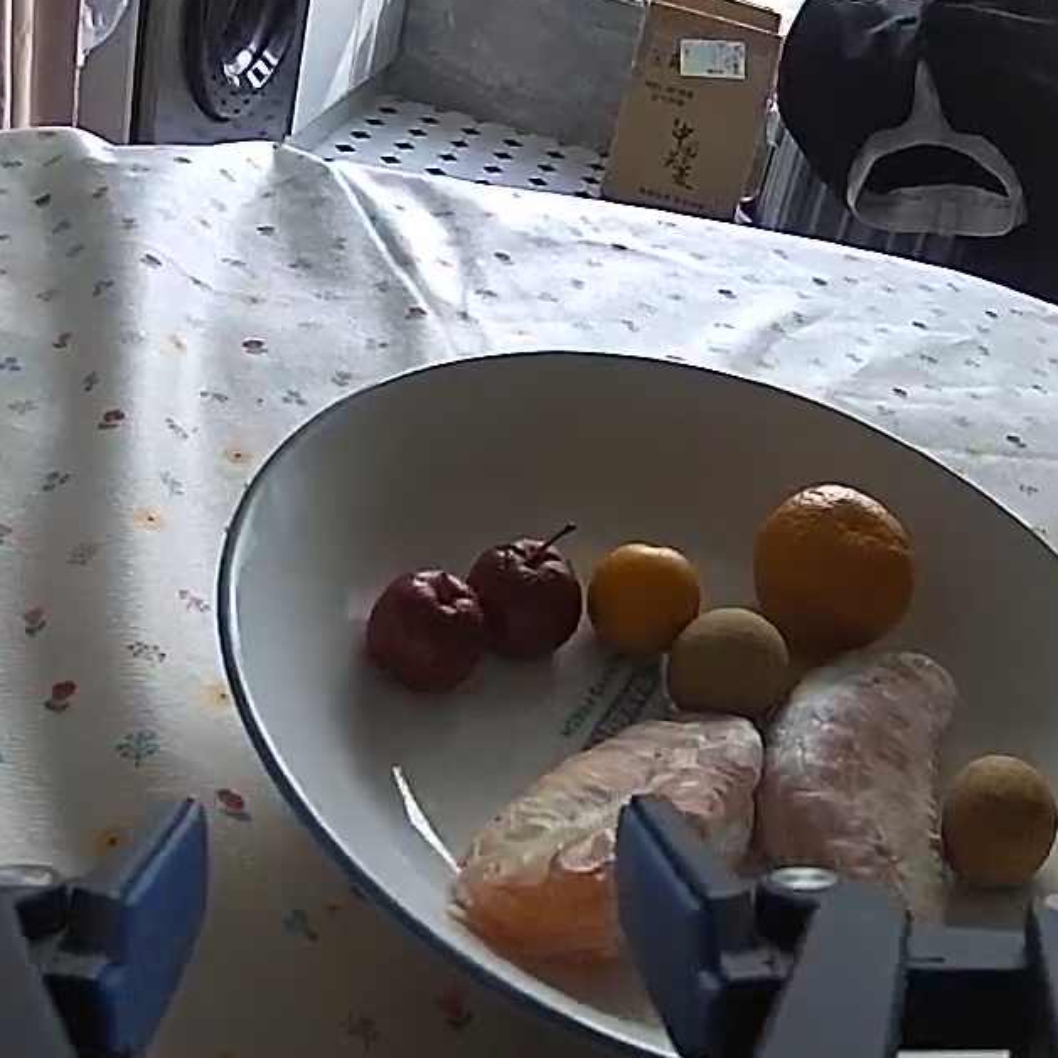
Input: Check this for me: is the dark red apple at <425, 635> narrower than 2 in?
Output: Yes.
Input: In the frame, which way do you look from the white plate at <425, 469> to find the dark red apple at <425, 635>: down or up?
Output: down
